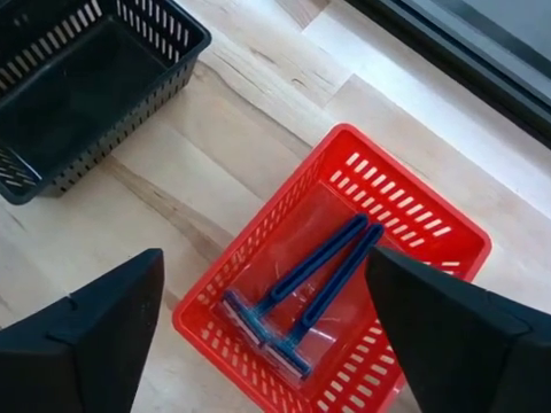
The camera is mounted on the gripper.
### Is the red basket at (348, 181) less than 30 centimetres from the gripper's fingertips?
yes

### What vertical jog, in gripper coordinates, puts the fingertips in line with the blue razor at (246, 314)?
down 8.4 centimetres

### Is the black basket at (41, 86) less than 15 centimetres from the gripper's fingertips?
no

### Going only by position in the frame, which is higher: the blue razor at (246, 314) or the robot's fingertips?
the robot's fingertips

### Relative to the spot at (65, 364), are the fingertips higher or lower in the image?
higher

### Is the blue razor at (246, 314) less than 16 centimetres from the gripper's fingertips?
yes

